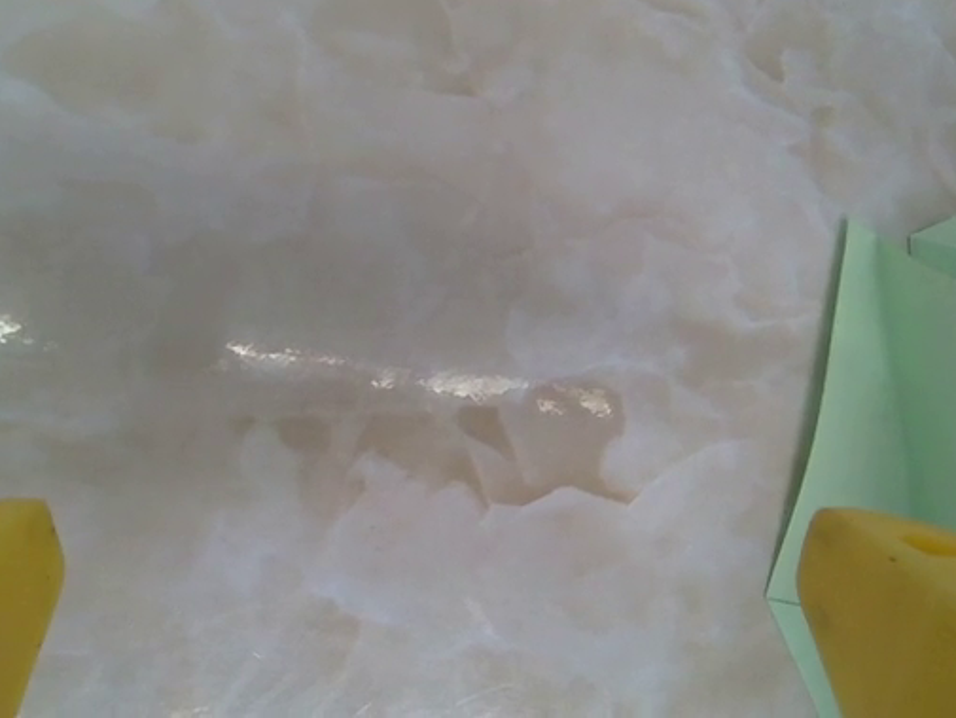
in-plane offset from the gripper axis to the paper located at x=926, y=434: 5in right, then 2in down.
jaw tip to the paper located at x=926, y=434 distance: 6in.
